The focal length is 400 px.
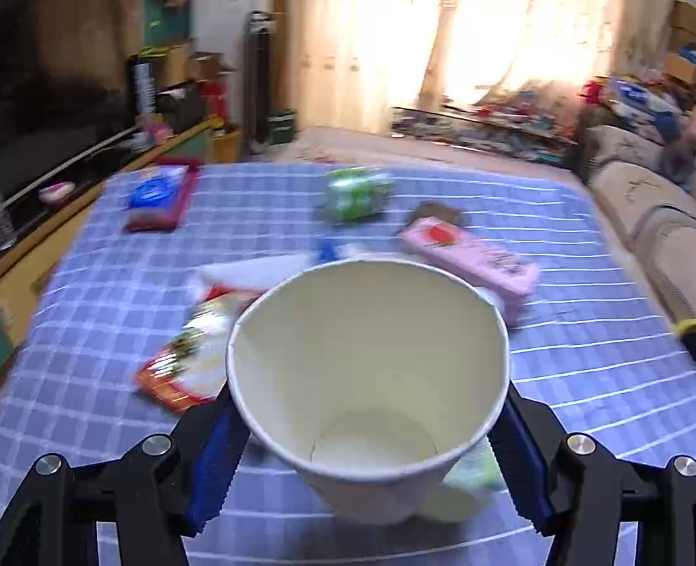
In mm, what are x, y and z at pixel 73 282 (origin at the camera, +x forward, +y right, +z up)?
(314, -264, -2)

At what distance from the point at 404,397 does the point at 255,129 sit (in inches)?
97.65

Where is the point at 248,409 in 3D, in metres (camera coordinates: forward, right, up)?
(0.087, -0.023, -0.030)

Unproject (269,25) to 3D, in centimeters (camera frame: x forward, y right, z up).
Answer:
(195.4, -48.2, 151.4)

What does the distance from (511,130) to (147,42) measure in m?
2.353

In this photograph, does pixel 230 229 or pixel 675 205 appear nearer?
pixel 230 229

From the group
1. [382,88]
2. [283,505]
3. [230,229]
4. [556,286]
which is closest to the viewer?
[283,505]

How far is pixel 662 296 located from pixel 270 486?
158.7cm

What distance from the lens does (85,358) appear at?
25.0 centimetres

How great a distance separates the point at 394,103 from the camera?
2.625 m

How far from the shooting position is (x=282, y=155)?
2.122 m

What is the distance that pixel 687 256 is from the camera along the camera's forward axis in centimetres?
104.6

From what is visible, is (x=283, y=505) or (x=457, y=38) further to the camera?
(x=457, y=38)

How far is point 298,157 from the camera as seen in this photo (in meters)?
2.085

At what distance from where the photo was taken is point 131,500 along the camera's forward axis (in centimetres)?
5.6

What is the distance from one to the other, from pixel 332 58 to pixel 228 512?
2887 mm

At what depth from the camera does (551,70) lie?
2249 mm

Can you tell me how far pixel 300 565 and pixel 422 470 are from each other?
0.146m

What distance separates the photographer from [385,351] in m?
0.127

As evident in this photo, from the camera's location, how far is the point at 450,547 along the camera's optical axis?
175 millimetres

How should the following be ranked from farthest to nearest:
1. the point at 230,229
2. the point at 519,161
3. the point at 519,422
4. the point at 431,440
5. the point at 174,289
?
the point at 519,161
the point at 230,229
the point at 174,289
the point at 431,440
the point at 519,422

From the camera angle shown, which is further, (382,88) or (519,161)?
(382,88)

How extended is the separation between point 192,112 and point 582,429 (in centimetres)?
211.8
